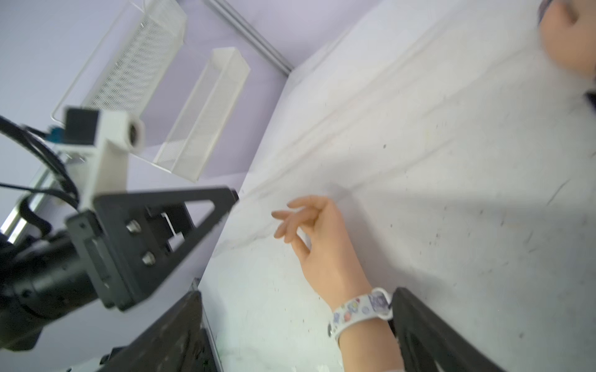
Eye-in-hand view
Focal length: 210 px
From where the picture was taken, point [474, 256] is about 0.16 metres away.
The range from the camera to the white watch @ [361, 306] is 0.17 metres.
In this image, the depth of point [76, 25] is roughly 0.47 metres.
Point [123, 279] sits 0.13 metres from the camera.
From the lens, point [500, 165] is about 0.17 metres away.
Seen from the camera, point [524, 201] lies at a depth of 0.15 metres.
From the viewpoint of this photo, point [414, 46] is 0.30 metres away.
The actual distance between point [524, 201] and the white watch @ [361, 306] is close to 0.14 metres.
